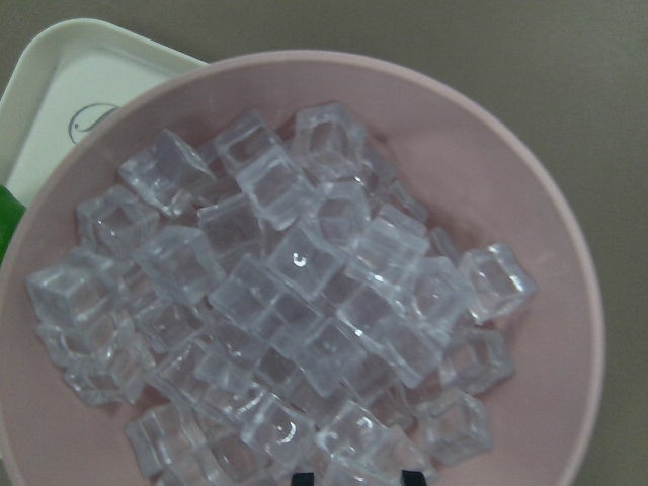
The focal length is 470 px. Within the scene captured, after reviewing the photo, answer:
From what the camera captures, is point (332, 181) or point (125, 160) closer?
point (125, 160)

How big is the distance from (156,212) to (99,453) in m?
0.10

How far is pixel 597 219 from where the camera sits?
258 millimetres

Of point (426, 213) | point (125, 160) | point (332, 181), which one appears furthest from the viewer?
point (426, 213)

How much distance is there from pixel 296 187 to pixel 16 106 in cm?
16.4

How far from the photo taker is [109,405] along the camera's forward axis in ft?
0.65

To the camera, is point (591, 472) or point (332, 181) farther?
point (591, 472)

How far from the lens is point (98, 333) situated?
0.17 metres

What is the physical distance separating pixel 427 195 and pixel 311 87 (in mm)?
77

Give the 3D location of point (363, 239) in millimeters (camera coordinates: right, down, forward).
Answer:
(15, -2, 183)

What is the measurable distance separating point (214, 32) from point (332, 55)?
0.13m

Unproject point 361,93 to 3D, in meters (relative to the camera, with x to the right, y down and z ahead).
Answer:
(0.013, -0.054, 0.166)

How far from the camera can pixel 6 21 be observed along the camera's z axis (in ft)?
0.82

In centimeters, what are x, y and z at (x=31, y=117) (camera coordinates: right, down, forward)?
(-15.3, -6.7, 24.6)

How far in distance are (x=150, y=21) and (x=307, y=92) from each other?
13.8 centimetres

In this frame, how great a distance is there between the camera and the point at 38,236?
153mm

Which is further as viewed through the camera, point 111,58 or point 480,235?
point 111,58

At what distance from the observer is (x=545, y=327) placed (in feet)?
0.60

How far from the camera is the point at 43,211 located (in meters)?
0.15

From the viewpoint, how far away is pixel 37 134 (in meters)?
0.25

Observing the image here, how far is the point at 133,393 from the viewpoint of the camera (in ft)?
0.59

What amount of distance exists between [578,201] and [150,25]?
0.824 feet

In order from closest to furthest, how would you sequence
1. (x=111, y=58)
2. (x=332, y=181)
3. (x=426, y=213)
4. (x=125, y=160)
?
(x=125, y=160) < (x=332, y=181) < (x=426, y=213) < (x=111, y=58)
